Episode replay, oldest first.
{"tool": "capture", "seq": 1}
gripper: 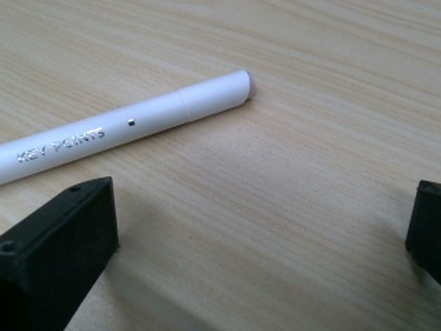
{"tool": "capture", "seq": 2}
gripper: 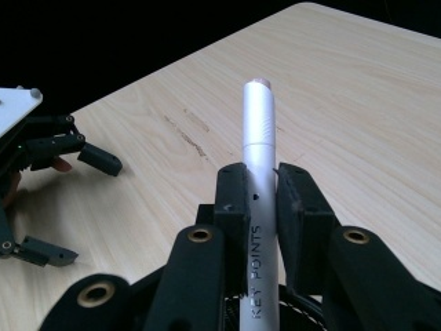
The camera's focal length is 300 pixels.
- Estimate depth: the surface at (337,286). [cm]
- 6.7 cm
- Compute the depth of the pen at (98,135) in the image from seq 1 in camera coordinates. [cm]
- 10.4 cm
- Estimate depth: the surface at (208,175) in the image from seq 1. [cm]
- 10.8 cm
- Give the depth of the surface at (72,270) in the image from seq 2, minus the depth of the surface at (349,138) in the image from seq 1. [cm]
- 13.9 cm
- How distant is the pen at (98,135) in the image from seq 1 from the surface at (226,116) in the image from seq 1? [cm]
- 4.8 cm
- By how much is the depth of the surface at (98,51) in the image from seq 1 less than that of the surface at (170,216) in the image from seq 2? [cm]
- 13.1 cm
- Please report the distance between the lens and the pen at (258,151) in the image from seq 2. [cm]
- 10.7 cm
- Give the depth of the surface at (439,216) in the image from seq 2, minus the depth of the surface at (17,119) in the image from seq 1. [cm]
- 9.8 cm
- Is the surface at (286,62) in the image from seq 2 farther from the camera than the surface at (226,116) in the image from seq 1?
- Yes
